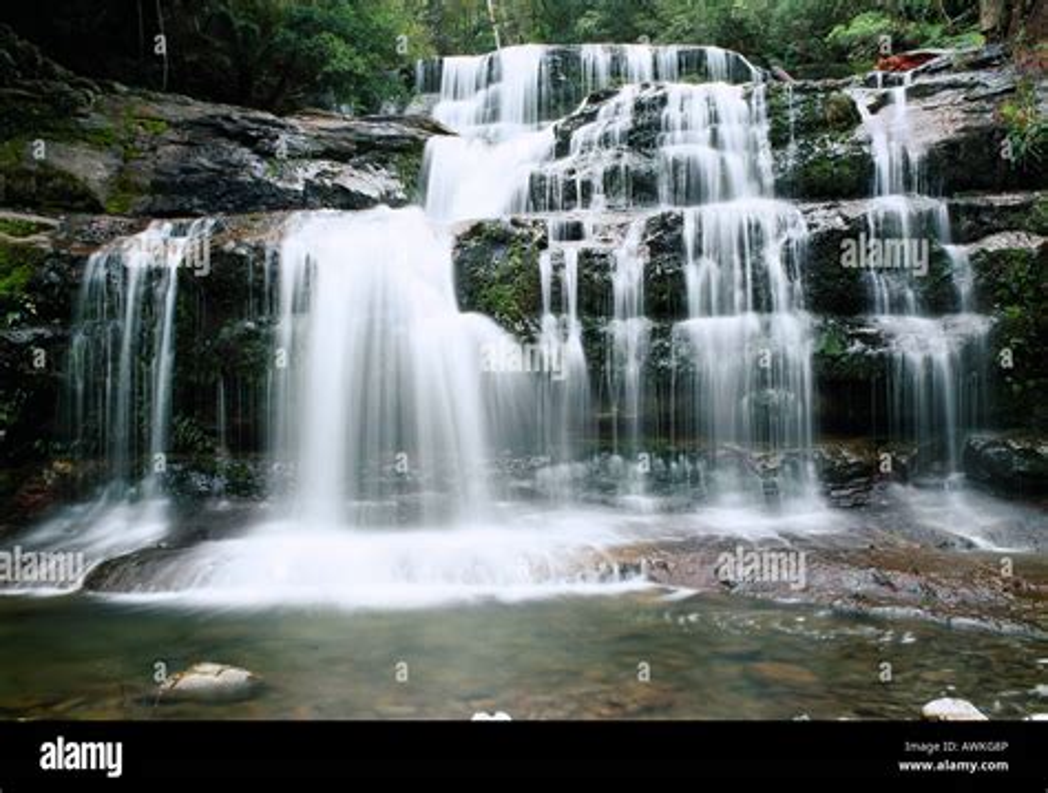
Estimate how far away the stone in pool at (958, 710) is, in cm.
369.0
